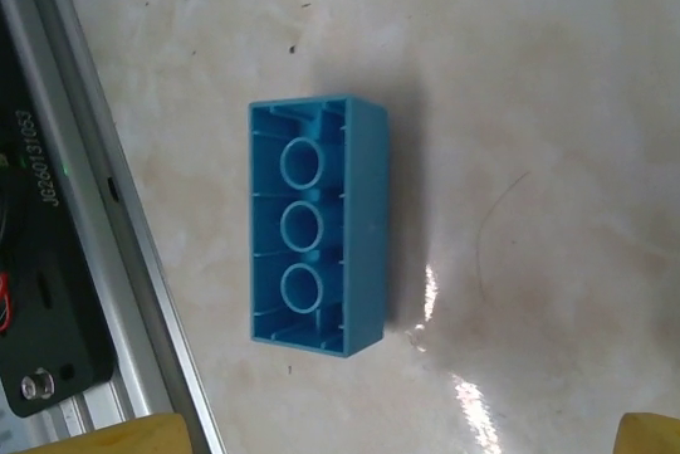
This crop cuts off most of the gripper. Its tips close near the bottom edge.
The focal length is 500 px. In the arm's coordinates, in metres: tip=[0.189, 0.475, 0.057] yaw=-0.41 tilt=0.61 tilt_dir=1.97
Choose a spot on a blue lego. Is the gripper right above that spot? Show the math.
Blue lego: at (318, 224)
Spot straight below the gripper: (477, 375)
Error right in the image ≈ -0.033 m
Error up in the image ≈ 0.040 m
Image right, in the arm's axes = (cos(yaw), sin(yaw)) = (cos(-0.41), sin(-0.41)) = (0.917, -0.399)
Image up, in the arm's axes = (-sin(yaw), cos(yaw)) = (0.399, 0.917)
Move = error right * image right + error up * image up = -0.033 * (0.917, -0.399) + 0.040 * (0.399, 0.917) = (-0.014, 0.050) m
Target = tip + move = (0.189, 0.475) + (-0.014, 0.050) = (0.175, 0.525) m
Length of the move = sqrt((-0.014)^2 + 0.050^2) = 0.052 m
Lined up (within 0.02 m)? 0.052 >= 0.02, so no
